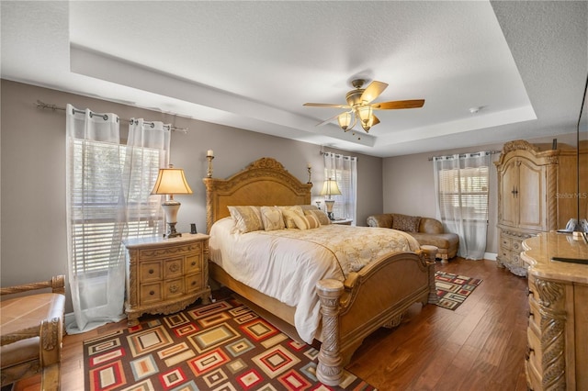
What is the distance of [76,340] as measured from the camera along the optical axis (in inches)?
86.9

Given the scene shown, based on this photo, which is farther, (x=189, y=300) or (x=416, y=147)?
(x=416, y=147)

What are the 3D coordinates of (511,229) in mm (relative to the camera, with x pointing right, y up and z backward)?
(3609, -557, -4031)

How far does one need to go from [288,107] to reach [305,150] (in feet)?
4.46

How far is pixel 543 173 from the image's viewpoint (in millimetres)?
3660

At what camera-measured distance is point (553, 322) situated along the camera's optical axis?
1121mm

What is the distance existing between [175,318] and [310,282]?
5.66ft

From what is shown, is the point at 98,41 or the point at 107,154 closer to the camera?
the point at 98,41

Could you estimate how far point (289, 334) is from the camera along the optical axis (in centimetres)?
228

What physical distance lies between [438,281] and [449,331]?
1565 millimetres

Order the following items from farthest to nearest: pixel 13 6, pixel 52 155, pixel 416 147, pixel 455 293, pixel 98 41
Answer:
pixel 416 147, pixel 455 293, pixel 52 155, pixel 98 41, pixel 13 6

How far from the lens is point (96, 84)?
7.57 ft

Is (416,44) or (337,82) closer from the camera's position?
(416,44)

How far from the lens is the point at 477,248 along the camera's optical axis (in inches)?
195

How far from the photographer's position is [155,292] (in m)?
2.53

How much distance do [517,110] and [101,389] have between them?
214 inches

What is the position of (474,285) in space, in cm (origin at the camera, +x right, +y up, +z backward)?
(260, -130, -349)

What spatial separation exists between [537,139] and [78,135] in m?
6.75

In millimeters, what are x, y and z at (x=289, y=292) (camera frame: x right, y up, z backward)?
(-34, -800, -2004)

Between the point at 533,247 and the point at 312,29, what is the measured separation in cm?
217

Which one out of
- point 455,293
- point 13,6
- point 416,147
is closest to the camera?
point 13,6

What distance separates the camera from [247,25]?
70.8 inches

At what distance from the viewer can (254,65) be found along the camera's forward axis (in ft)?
7.74
